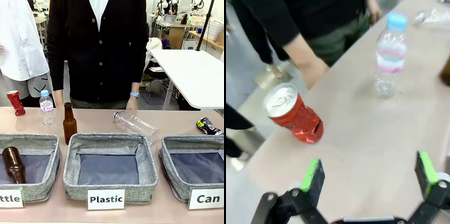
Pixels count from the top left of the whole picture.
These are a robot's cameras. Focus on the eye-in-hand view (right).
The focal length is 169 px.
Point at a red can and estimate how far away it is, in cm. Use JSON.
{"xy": [293, 114], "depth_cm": 20.6}
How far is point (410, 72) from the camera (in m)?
0.377
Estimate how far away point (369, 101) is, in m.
0.345
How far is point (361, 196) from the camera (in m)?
0.255
